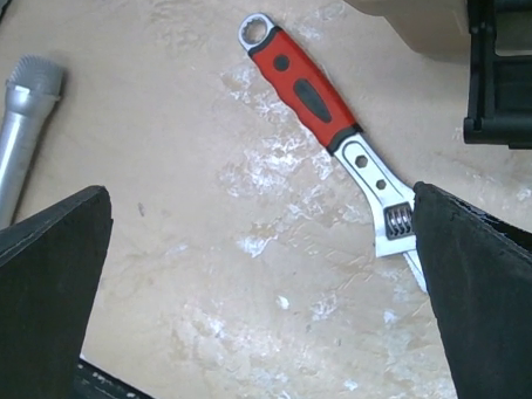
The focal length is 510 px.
To push the wrench located at 288,69 closer to the silver microphone located at 36,75, which way in the camera image should the gripper shove it, right or left?
Left.
Gripper shoves the silver microphone located at 36,75 sideways, camera view: which way does it go, left or right?
Left.
